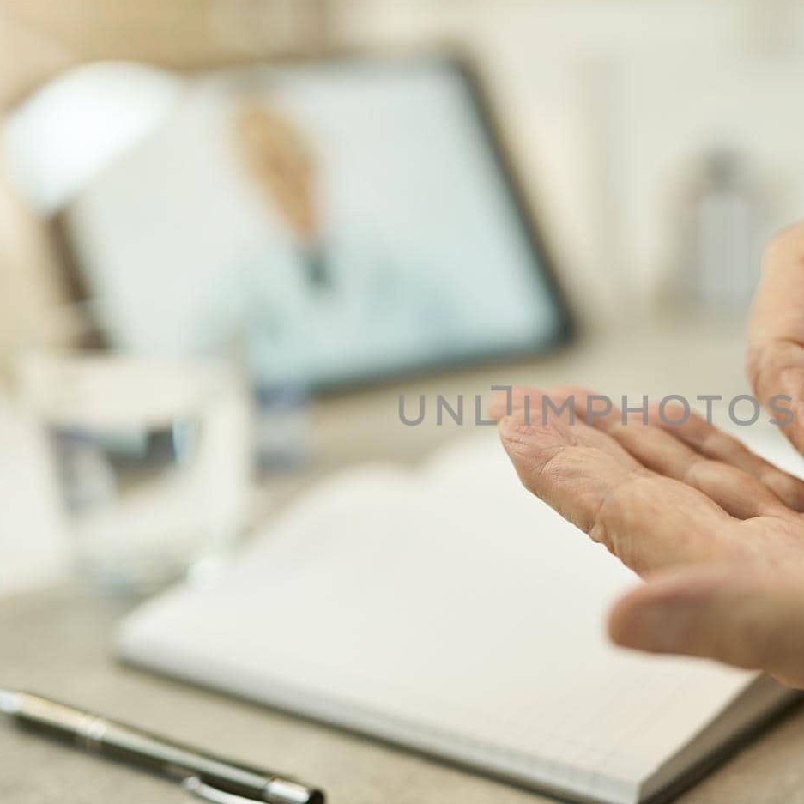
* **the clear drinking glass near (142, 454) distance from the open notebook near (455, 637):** 16.0 centimetres
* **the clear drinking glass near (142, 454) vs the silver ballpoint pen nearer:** The silver ballpoint pen
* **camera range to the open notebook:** 55.8 centimetres
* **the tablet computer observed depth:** 84.6 centimetres
